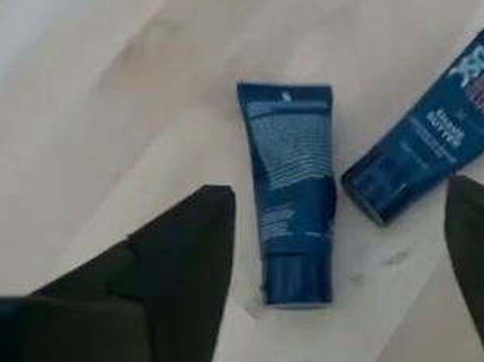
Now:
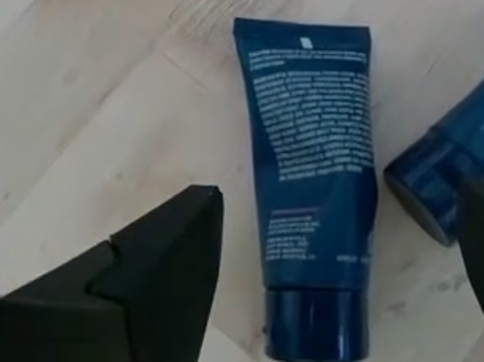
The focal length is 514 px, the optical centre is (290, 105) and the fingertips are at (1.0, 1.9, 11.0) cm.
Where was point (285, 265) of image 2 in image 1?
[274, 241]
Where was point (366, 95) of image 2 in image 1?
[327, 129]
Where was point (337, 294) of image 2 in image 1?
[308, 257]
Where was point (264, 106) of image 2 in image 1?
[258, 140]
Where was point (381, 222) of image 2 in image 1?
[342, 215]
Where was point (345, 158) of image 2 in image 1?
[311, 169]
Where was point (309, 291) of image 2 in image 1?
[289, 256]
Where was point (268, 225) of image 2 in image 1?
[263, 218]
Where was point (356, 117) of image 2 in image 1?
[320, 143]
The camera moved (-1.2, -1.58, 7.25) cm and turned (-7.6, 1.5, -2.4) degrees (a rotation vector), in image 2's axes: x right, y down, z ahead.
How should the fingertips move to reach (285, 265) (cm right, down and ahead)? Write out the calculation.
Same point in image 1: (274, 241)
Lens distortion: small
Without the rotation = (274, 241) rotated by (7.6, -1.5, 2.4) degrees = (257, 169)
Parallax in y = 169 - 265 = -96 px
Pixels from centre = 169 - 105 = 64 px
Depth = (focal length * move down - pixels from centre * move ahead) / parallax = (514 * (-1.58) - 64 * 7.25) / (-96) = (-812.12 - 464) / (-96) = -1276.12 / (-96) = 13.3 cm
Right of the camera = (x - centre x) * depth / focal length = (285 - 290) * 13.3 / 514 = -0.1 cm
Down from the camera = (y - centre y) * depth / focal length = (265 - 105) * 13.3 / 514 = 4.1 cm
Offset = (right, down, depth) - fingertips = (-0.1, 4.1, 13.3) - (1.0, 1.9, 11.0) = (-1.1, 2.2, 2.3) cm
Is that point where the fingertips would close? no
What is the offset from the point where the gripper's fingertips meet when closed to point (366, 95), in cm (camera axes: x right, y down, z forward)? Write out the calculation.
Same point in image 1: (327, 129)
Lens distortion: small
Without the rotation = (327, 129) rotated by (7.6, -1.5, 2.4) degrees = (314, 62)
Parallax in x = 314 - 366 = -52 px
Pixels from centre = 314 - 290 = 24 px
Depth = (focal length * move right - pixels from centre * move ahead) / parallax = (514 * (-1.2) - 24 * 7.25) / (-52) = (-616.8 - 174) / (-52) = -790.8 / (-52) = 15.2 cm
Right of the camera = (x - centre x) * depth / focal length = (366 - 290) * 15.2 / 514 = 2.2 cm
Down from the camera = (y - centre y) * depth / focal length = (95 - 105) * 15.2 / 514 = -0.3 cm
Offset = (right, down, depth) - fingertips = (2.2, -0.3, 15.2) - (1.0, 1.9, 11.0) = (1.2, -2.2, 4.2) cm
Is that point where the fingertips would close? no
